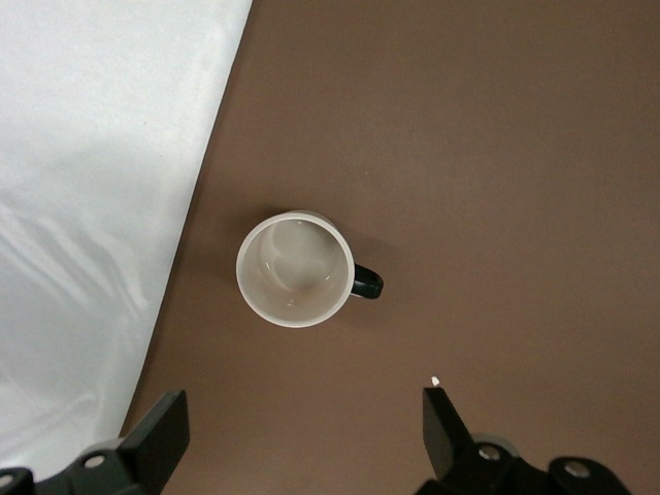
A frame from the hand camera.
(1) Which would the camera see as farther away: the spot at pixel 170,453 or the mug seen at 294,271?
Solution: mug seen at 294,271
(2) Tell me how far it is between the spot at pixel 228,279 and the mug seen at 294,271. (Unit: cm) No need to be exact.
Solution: 7
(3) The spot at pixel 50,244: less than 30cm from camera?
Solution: no
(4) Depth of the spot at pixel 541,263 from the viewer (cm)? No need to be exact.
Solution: 41
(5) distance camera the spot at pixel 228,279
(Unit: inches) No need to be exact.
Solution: 16
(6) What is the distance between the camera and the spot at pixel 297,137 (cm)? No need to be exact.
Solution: 39
